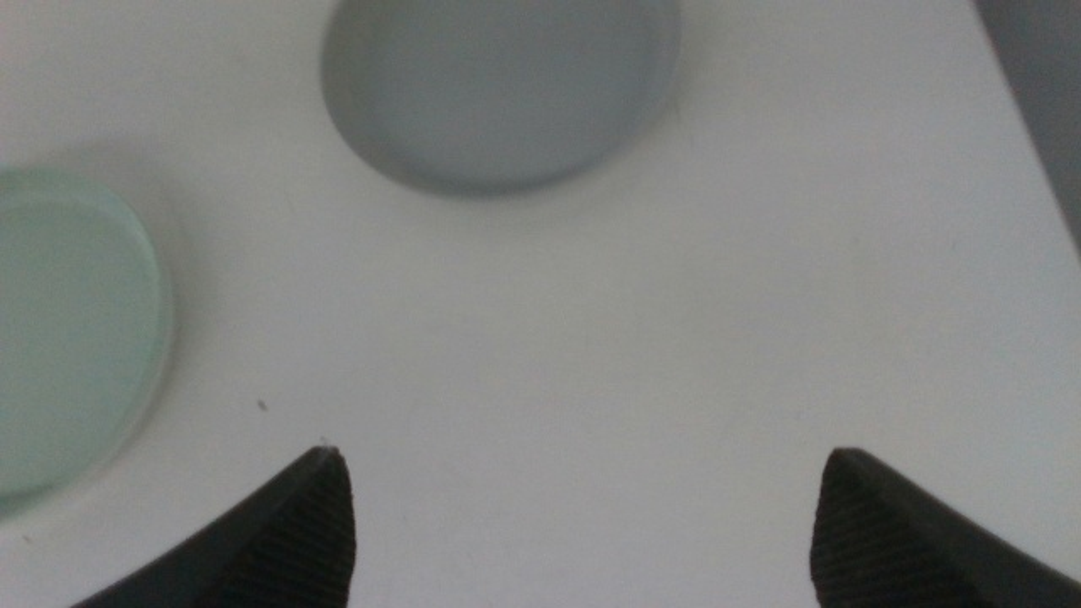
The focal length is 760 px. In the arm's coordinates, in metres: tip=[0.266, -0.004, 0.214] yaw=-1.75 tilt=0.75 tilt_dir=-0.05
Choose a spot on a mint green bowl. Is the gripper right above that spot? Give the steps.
Mint green bowl: pixel (85, 281)
Spot straight below the gripper: (617, 581)
Error right in the picture ≈ -0.263 m
Error up in the picture ≈ 0.143 m
Picture right, in the arm's axes = (cos(yaw), sin(yaw)) = (cos(-1.75), sin(-1.75)) = (-0.178, -0.984)
Picture up, in the arm's axes = (-sin(yaw), cos(yaw)) = (0.984, -0.178)
Move = error right × picture right + error up × picture up = -0.263 × (-0.178, -0.984) + 0.143 × (0.984, -0.178) = (0.188, 0.233) m
New position = tip + move = (0.266, -0.004) + (0.188, 0.233) = (0.454, 0.229) m
Distance to move = √(0.188² + 0.233²) = 0.299 m
Lined up (within 0.02 m)? 0.299 ≥ 0.02, so no
